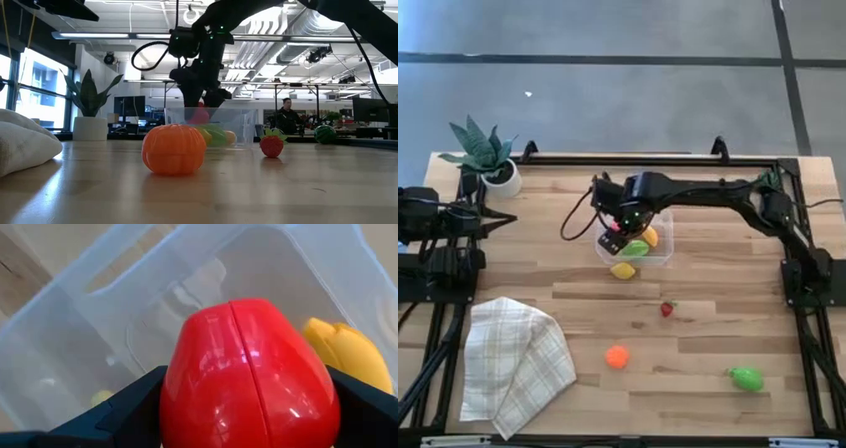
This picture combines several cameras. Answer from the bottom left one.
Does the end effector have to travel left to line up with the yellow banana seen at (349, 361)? No.
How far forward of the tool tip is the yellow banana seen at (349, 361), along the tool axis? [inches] 0.6 inches.
